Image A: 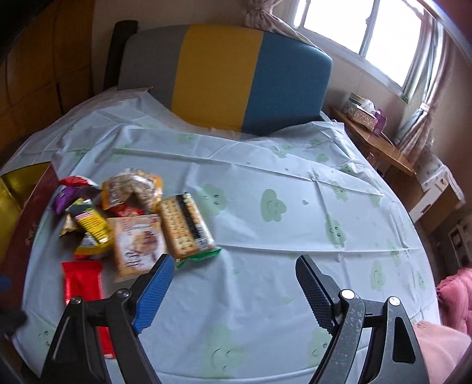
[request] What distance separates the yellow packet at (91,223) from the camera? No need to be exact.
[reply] 168 millimetres
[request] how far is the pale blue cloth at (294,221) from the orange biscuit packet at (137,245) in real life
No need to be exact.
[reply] 226 millimetres
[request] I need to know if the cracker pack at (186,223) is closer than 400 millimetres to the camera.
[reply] Yes
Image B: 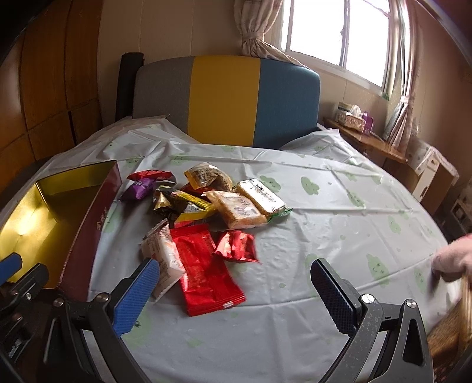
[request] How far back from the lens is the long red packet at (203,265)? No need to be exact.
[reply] 191 millimetres
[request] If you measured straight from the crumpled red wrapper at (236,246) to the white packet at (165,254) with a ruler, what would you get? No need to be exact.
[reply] 78 millimetres
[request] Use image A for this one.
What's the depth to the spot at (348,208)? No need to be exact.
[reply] 326 millimetres
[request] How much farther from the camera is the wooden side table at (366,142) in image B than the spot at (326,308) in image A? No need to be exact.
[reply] 720 millimetres
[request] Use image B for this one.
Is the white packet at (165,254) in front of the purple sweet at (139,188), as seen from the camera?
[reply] Yes
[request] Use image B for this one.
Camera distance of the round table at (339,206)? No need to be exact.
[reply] 329 millimetres
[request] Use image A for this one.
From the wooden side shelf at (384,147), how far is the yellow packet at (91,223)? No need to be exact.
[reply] 1157 millimetres
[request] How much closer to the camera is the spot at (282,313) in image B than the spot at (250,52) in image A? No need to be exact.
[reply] 439 millimetres
